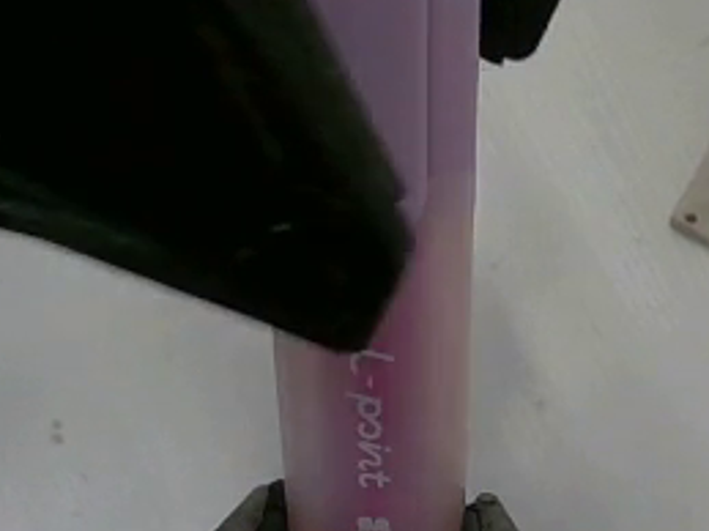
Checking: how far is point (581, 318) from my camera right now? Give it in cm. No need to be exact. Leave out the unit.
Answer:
40
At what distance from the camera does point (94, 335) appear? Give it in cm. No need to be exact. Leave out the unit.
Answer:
42
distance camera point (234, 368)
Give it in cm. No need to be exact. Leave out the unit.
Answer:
41
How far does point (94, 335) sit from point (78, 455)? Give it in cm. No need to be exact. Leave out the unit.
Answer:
5
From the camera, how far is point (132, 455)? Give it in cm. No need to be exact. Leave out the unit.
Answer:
41
